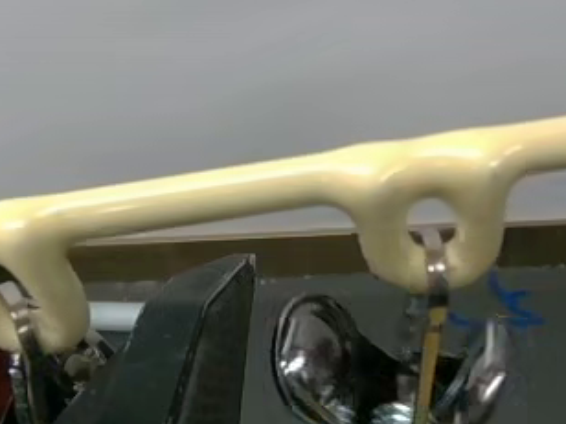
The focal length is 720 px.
Input: I'd like to know the distance between point 39,221 and point 171,336.
(A) 2.1 cm
(B) 4.5 cm
Output: (B)
Input: What's the camera depth reading for point 484,188?
(A) 21.9 cm
(B) 47.1 cm
(C) 10.2 cm
Output: (C)
Input: How far does the camera sit from point 39,221?
(A) 11.2 cm
(B) 19.1 cm
(C) 32.5 cm
Output: (A)
Input: Okay, point 15,223 versus point 181,379: which one's closer to the camera?
(A) point 15,223
(B) point 181,379
Output: (B)
Input: Which of point 72,228 and point 171,336 is at the front, depth-wise?
(A) point 72,228
(B) point 171,336
Output: (B)
